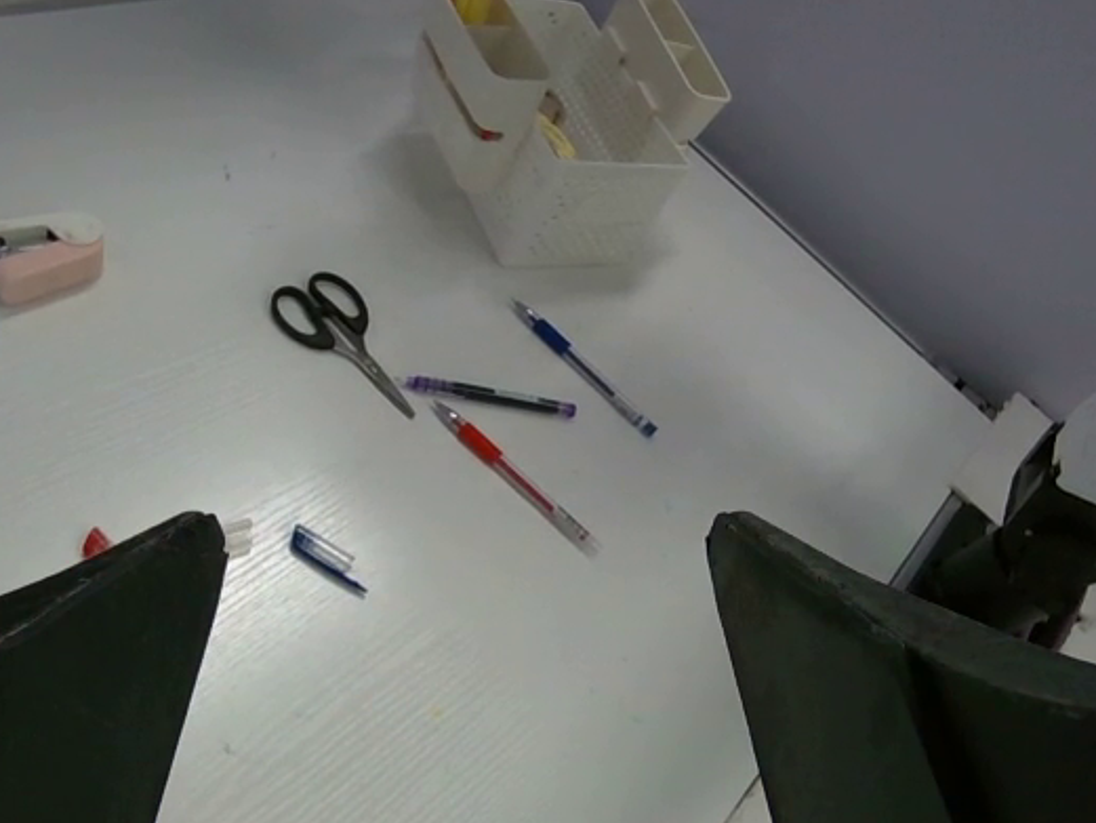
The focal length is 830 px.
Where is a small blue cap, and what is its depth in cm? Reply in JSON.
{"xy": [322, 556], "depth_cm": 42.6}
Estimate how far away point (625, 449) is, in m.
0.551
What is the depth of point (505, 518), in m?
0.483
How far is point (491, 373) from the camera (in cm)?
54.3
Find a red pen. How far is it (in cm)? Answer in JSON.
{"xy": [512, 474], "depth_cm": 50.0}
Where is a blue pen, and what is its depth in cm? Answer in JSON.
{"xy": [583, 367], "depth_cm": 57.6}
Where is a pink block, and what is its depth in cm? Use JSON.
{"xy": [45, 262], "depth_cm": 44.0}
